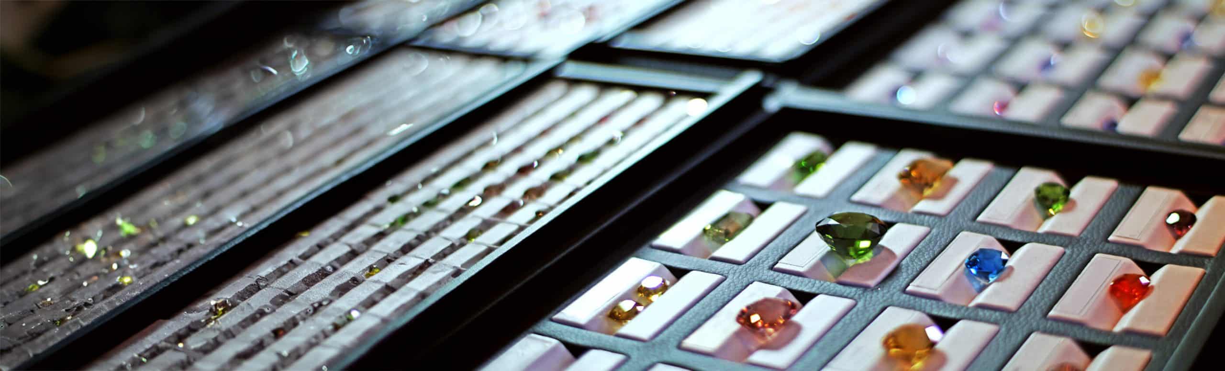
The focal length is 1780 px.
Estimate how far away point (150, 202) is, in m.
0.399
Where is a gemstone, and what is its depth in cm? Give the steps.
Position in the image: (851, 234)
Endpoints: (816, 230), (880, 239)
Span in pixels = sqrt((880 - 816)^2 + (239 - 230)^2) = 65 px
Actual span ≈ 1.2 cm
Distance = focal length * actual span / span in pixels = 1780 * 1.2 / 65 = 32.9 cm
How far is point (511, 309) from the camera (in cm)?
32.2
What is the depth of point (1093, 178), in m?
0.358
